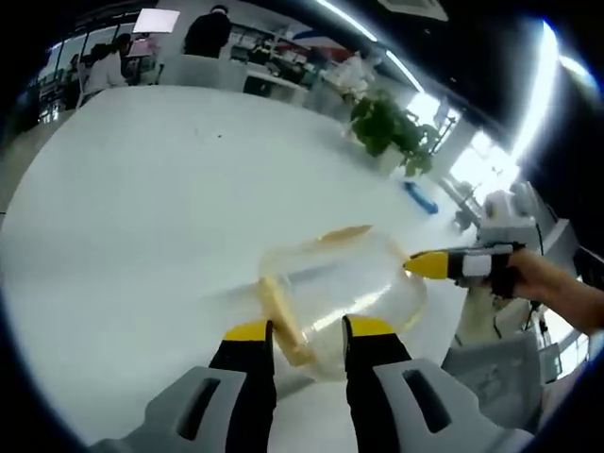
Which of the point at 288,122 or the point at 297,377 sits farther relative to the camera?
the point at 288,122

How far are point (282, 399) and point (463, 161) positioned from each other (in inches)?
196.27

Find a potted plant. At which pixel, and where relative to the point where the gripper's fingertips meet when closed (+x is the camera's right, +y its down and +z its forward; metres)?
(389, 128), offset (0.280, -0.390, 0.458)

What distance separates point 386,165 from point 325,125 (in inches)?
18.68

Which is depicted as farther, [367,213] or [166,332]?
[367,213]

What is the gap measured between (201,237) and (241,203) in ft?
0.308

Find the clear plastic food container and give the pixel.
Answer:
(342, 292)

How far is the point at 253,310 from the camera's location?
0.623ft

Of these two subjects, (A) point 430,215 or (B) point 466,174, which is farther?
(B) point 466,174

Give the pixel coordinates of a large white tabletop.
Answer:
(142, 208)

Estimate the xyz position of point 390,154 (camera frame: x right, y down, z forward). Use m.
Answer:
(0.287, -0.259, 0.624)

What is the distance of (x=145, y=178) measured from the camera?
0.239 m

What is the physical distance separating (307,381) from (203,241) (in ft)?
0.640

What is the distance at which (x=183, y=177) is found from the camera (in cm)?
27.9

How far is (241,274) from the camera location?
0.703ft

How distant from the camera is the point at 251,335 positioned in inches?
3.34

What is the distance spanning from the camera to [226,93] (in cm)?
73.1

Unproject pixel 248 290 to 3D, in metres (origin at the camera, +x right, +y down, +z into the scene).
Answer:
(-0.064, 0.067, 0.205)

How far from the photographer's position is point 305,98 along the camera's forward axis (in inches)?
99.24

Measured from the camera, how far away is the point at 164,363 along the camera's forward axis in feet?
0.357
